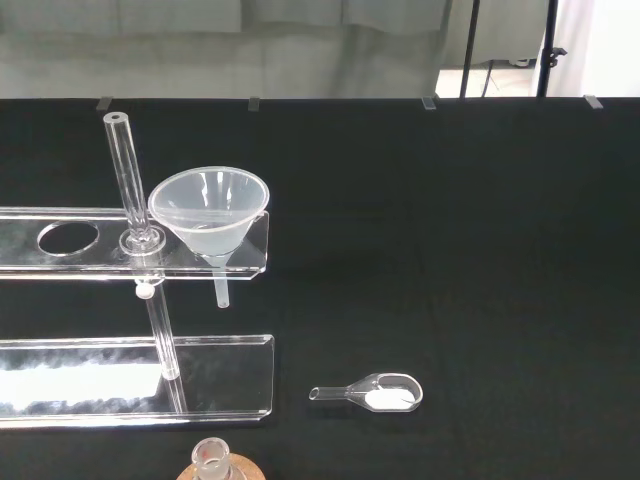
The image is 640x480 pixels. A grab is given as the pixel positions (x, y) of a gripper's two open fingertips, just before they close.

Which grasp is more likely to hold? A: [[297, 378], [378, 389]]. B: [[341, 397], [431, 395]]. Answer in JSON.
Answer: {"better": "B", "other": "finger_hits_object"}

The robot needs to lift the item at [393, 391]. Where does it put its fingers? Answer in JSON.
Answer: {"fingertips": [[345, 388], [428, 401]]}

